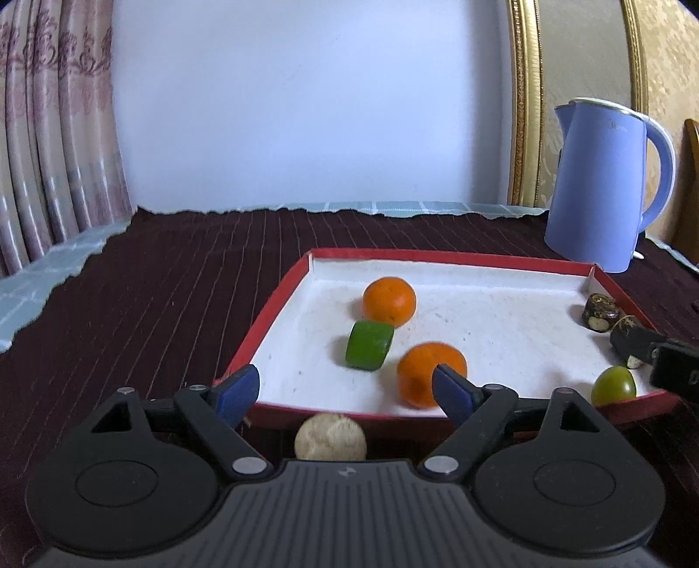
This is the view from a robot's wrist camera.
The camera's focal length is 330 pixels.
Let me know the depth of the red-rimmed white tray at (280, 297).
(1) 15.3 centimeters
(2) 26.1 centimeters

(2)

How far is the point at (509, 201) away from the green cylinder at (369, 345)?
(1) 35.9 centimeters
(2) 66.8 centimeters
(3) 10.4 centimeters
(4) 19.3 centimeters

(2)

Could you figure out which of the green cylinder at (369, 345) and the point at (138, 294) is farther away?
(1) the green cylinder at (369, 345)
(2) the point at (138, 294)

(2)

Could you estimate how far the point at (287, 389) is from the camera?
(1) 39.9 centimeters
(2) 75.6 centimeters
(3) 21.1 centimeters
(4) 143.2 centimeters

(3)

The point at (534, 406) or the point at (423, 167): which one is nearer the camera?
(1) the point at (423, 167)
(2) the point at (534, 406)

(2)

